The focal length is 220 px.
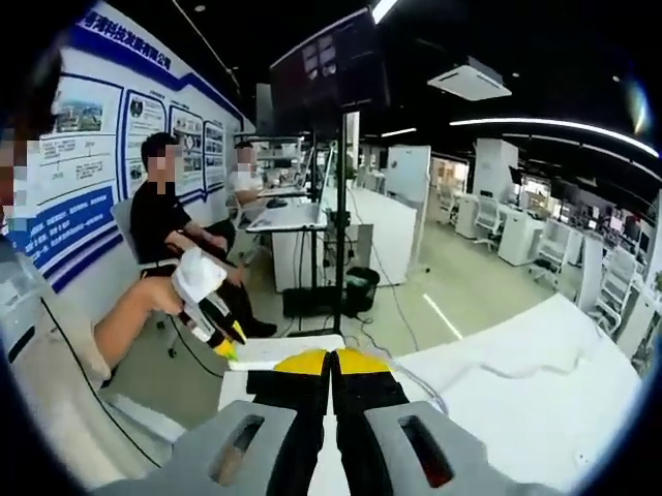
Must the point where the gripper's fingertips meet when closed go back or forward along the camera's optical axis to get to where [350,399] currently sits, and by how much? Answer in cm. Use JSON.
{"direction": "back", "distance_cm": 6.8}

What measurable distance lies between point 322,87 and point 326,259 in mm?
1701

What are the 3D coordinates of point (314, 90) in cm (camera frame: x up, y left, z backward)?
(55.4, 5.2, -59.8)

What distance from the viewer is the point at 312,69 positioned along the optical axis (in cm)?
55.8

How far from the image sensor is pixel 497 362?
0.322m

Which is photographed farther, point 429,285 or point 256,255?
point 256,255

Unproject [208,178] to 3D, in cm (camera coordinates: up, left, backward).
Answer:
(113.9, 189.4, -287.4)

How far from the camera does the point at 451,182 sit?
455.9cm

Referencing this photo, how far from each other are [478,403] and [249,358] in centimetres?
42.9

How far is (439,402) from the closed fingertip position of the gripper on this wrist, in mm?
299

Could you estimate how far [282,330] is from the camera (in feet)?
4.778

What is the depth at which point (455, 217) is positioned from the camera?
392.2cm

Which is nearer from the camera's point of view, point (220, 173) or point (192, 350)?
point (192, 350)

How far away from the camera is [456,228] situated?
12.025 feet

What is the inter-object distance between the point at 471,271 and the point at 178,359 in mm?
3064

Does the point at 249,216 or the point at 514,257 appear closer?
the point at 249,216

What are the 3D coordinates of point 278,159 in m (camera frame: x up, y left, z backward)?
(1.895, 1.061, -4.130)

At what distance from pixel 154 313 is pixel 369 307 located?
1.865 m

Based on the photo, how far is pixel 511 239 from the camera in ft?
8.026

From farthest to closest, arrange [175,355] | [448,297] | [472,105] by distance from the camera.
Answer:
1. [472,105]
2. [448,297]
3. [175,355]

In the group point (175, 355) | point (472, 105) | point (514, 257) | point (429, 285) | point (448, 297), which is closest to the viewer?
point (175, 355)

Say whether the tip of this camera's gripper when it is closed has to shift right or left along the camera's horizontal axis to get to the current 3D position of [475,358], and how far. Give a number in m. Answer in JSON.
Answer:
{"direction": "right", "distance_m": 0.297}

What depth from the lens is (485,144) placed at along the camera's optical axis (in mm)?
3964

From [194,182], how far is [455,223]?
184.01 inches

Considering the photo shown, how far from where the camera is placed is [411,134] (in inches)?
168.10

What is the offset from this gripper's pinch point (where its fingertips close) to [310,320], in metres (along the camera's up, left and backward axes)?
(-0.463, 0.156, -1.437)

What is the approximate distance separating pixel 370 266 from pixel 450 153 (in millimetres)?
4381
